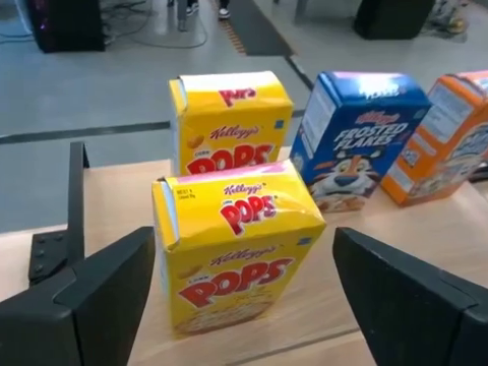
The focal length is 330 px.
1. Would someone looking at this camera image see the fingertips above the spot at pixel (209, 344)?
Yes
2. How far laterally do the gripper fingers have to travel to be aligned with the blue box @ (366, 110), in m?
0.090 m right
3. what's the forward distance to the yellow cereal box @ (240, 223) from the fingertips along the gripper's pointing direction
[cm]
3.0 cm
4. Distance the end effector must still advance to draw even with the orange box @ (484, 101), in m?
0.146 m
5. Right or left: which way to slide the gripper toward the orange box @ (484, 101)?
Right
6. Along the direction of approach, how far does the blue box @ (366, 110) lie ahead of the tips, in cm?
13.0 cm
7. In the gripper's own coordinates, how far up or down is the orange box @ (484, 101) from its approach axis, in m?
0.032 m up
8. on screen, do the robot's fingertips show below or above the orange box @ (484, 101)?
Below
